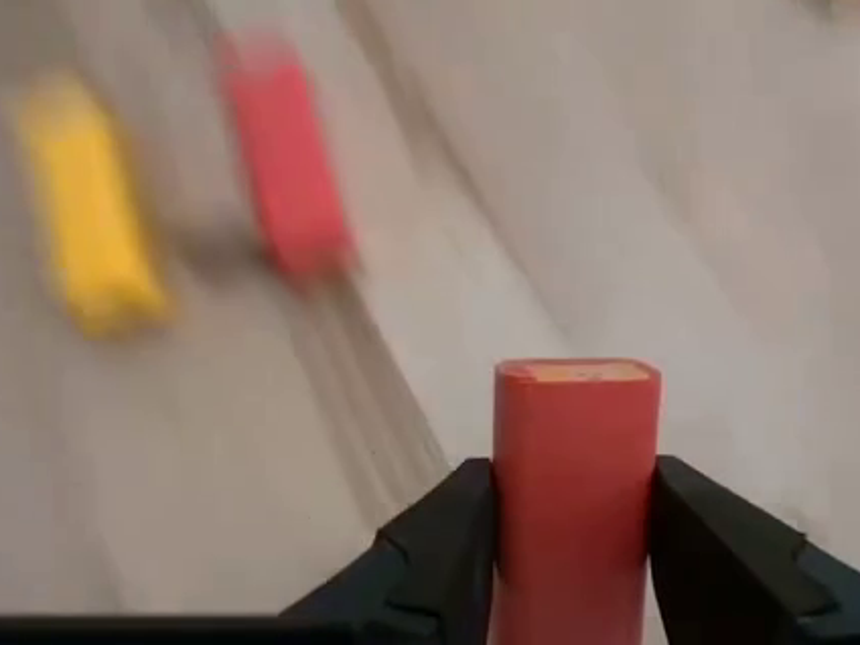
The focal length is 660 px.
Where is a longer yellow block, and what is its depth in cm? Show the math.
Location: (106, 274)
Opposite edges: (42, 218), (130, 191)
Apparent size = sqrt((130 - 42)**2 + (218 - 191)**2) = 92 px
Physical size ~ 2.8 cm
Distance = focal length * physical size / apparent size = 660 * 2.8 / 92 = 20.1 cm
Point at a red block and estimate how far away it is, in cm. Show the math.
Location: (264, 72)
Opposite edges: (245, 166), (326, 145)
Apparent size = sqrt((326 - 245)**2 + (166 - 145)**2) = 84 px
Physical size ~ 2.5 cm
Distance = focal length * physical size / apparent size = 660 * 2.5 / 84 = 19.6 cm
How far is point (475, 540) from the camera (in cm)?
7.6
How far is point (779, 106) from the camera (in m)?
0.213
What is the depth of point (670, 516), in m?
0.087
